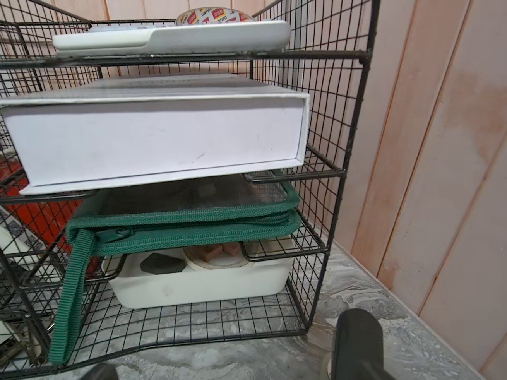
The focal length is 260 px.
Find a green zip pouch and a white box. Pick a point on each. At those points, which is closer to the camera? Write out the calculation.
Green zip pouch: at (218, 209), depth ≈ 19.7 cm
White box: at (123, 131), depth ≈ 14.5 cm
Comparison: 14.5 < 19.7
Answer: white box
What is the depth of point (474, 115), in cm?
23.6
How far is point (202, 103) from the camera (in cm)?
14.8
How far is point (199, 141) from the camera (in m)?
0.156
